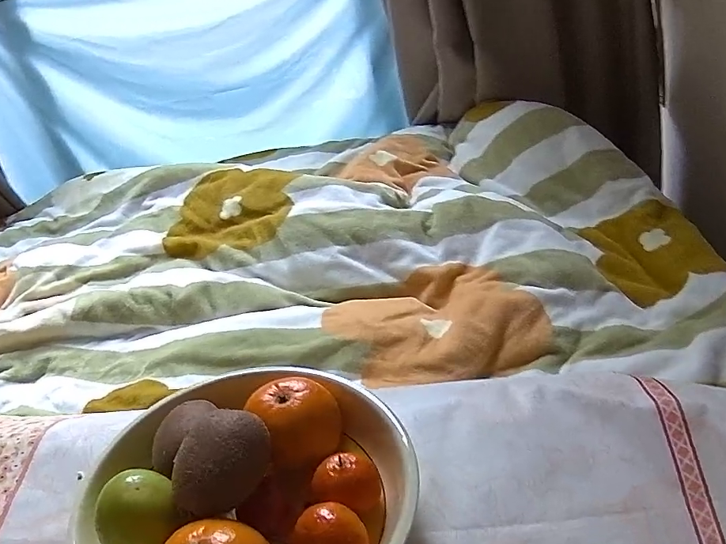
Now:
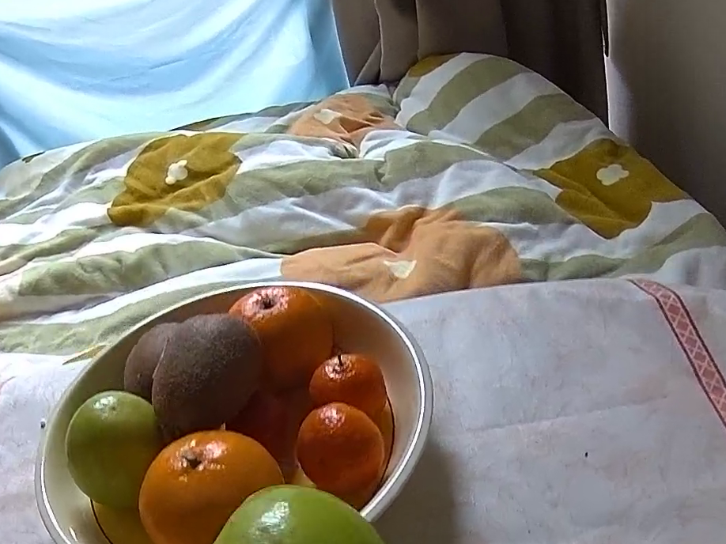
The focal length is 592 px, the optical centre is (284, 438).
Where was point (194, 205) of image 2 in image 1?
[245, 244]
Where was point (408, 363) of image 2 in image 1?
[403, 462]
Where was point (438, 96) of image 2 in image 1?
[491, 145]
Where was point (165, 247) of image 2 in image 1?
[214, 286]
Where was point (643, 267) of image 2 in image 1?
[671, 342]
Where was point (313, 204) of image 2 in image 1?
[359, 254]
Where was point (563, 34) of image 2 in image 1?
[621, 82]
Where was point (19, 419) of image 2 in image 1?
[58, 468]
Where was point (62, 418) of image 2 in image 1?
[94, 485]
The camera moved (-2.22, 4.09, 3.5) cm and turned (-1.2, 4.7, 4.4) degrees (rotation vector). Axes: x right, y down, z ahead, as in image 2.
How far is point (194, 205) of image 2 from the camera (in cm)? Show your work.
Match in image 1: (245, 244)
Lens distortion: too large to triangulate
Estimated depth ≈ 85.7 cm
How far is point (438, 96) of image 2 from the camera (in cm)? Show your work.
Match in image 1: (491, 145)
Lens distortion: too large to triangulate
Estimated depth ≈ 94.3 cm
